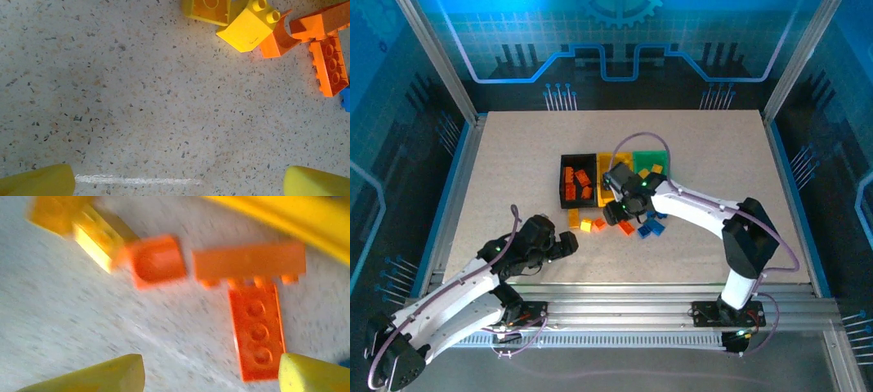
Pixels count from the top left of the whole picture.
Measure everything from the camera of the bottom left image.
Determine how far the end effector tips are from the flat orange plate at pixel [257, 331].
around 8.0 cm
